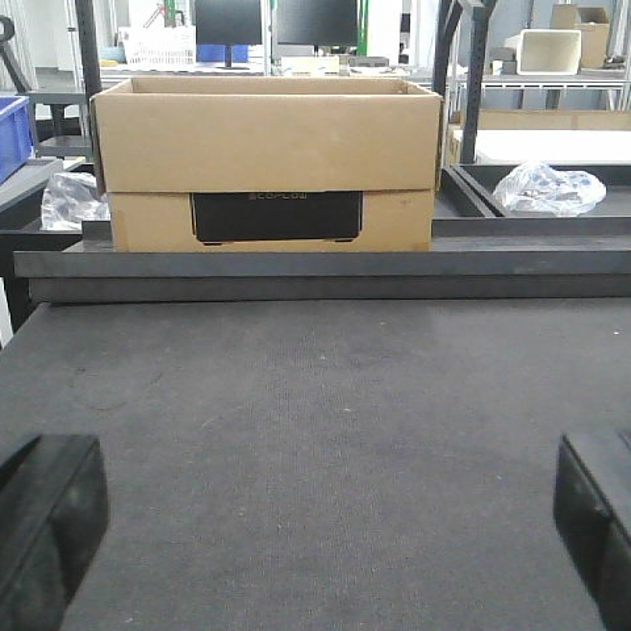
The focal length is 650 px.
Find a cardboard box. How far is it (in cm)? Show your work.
Position in the image: (303, 157)
Endpoints: (103, 163), (437, 163)
Apparent size = 437 - 103 = 334 px
Actual size ~ 44.6 cm
Depth = focal length * actual size / apparent size = 650 * 44.6 / 334 = 86.8 cm
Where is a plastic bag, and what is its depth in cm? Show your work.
Position in the image: (533, 187)
Endpoints: (499, 185), (605, 193)
Apparent size = sqrt((605 - 499)**2 + (193 - 185)**2) = 106 px
Actual size ~ 26.0 cm
Depth = focal length * actual size / apparent size = 650 * 26.0 / 106 = 159.4 cm
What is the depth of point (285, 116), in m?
0.852
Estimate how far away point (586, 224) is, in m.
1.228
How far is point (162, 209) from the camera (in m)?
0.885
